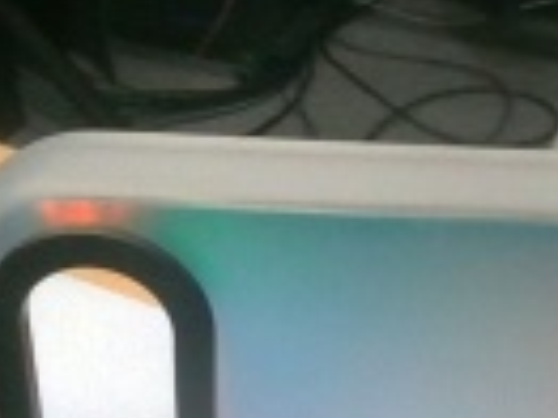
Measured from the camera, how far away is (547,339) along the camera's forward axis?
2.72 inches

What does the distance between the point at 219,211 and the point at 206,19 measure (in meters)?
1.597

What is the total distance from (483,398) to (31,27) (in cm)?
152.8

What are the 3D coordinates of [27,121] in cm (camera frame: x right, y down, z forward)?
(-45.8, -15.8, 168.1)

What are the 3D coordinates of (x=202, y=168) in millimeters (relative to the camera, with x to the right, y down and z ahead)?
(-5, -3, 66)

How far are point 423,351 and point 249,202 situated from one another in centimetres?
1.8

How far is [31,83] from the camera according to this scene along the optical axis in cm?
164.6

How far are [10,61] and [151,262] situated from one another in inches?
63.75

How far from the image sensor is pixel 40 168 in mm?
66

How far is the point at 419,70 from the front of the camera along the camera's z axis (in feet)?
5.816

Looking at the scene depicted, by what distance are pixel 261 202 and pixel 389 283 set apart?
0.44 inches

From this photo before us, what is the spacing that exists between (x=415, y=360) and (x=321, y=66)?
1752mm

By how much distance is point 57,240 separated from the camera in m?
0.066

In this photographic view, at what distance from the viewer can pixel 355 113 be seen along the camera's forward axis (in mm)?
1675

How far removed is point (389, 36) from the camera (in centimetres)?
188.0

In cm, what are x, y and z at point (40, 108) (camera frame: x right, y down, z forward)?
(-43.3, -18.0, 167.4)

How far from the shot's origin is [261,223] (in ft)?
0.214

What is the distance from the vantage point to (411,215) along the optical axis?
0.065m
